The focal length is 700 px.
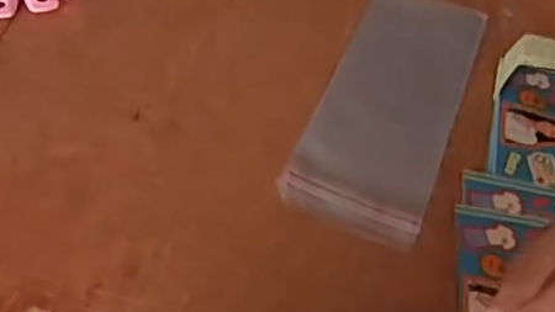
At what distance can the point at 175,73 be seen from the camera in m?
0.408

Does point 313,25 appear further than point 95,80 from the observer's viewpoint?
Yes

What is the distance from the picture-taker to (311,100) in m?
0.403

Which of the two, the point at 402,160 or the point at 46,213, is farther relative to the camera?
the point at 402,160

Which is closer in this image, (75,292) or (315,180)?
(75,292)

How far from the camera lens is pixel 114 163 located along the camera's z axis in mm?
366

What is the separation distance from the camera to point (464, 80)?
42.6cm

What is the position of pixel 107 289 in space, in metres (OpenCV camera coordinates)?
(-0.079, 0.061, 0.323)

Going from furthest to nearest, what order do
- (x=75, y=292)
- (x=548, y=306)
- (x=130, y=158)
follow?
(x=130, y=158)
(x=75, y=292)
(x=548, y=306)

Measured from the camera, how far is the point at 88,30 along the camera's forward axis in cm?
42.3

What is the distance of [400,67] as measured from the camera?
1.399ft

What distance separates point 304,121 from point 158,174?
8.7cm

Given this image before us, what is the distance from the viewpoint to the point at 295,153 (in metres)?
0.379

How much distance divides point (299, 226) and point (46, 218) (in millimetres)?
125

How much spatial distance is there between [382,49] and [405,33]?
0.022 meters

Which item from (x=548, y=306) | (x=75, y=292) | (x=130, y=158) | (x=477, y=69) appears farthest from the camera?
(x=477, y=69)

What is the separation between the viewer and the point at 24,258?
0.327m

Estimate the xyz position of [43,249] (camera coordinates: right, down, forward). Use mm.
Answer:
(-112, 45, 331)

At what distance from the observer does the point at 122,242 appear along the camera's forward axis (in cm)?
33.8

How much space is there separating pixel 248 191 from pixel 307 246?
0.137 ft

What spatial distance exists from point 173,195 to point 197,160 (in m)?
0.026

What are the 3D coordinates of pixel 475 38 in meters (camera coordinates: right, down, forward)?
(0.123, -0.074, 0.448)

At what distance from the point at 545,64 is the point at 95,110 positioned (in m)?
0.248
